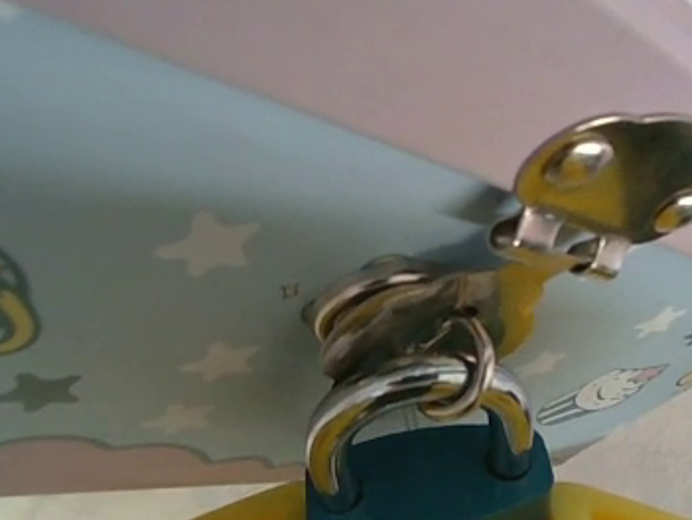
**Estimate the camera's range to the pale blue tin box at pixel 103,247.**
0.063 m

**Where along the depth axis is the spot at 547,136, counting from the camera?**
0.059 m

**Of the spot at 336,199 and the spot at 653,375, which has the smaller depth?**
The spot at 336,199

